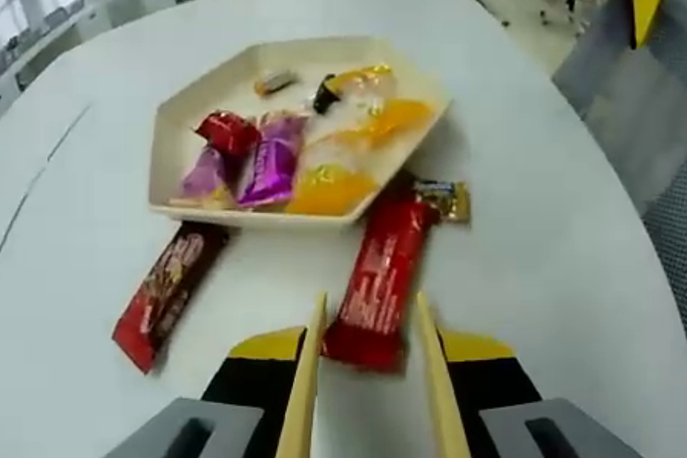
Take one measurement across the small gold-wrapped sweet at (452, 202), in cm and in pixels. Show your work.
Real size ≈ 2.8 cm
Edges: (422, 199), (470, 204)
Size in pixels = √((470 − 422)² + (204 − 199)²) = 48 px
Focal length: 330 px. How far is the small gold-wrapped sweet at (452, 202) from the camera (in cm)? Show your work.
Distance = focal length × real size / size in pixels = 330 × 2.8 / 48 = 19.2 cm
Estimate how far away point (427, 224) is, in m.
0.169
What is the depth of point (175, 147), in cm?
21.1
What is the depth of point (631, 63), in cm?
20.3
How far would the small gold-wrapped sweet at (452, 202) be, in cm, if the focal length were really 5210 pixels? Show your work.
Distance = focal length × real size / size in pixels = 5210 × 2.8 / 48 = 303.9 cm
